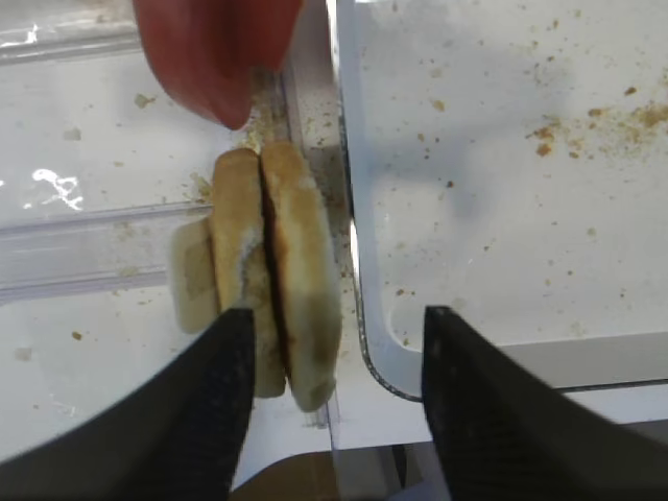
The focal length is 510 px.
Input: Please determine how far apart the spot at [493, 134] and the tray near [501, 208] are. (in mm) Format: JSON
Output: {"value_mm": 32}
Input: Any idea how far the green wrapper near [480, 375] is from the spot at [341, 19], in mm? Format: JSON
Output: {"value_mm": null}
